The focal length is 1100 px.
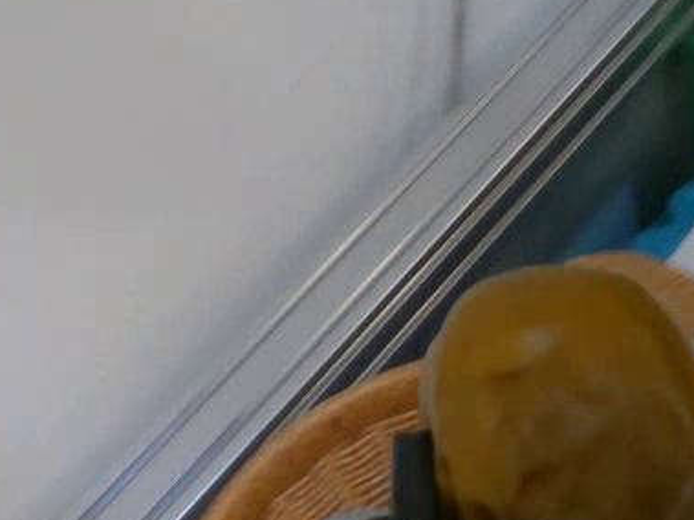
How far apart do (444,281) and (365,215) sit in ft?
0.204

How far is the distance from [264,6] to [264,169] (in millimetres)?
89

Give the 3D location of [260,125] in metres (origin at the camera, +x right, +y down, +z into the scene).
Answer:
(-0.044, -0.069, 0.570)

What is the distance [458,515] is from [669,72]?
726 mm

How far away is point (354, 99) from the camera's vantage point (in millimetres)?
624

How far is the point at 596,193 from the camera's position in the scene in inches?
31.74

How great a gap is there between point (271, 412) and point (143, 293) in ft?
0.307

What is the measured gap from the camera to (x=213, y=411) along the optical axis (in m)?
0.598

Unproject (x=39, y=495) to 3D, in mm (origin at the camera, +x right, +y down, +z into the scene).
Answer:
(-157, 120, 566)

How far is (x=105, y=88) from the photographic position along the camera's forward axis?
1.580ft

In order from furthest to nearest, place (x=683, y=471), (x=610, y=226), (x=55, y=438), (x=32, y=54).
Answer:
(x=610, y=226) > (x=55, y=438) > (x=32, y=54) > (x=683, y=471)

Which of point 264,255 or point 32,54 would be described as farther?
point 264,255

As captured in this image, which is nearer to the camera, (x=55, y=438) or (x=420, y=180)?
(x=55, y=438)

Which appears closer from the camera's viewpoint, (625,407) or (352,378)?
(625,407)

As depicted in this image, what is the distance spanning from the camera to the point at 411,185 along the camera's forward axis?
2.219 feet

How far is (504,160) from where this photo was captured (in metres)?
0.677

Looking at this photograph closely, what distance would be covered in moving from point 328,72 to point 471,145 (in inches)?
5.16

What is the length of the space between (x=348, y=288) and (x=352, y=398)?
0.517ft

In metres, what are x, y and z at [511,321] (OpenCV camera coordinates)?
(0.024, 0.009, 0.160)

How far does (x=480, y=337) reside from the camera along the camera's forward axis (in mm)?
161

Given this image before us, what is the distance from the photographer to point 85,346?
54.6cm

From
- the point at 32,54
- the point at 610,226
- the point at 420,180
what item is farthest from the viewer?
the point at 610,226

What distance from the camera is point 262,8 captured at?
0.536 metres
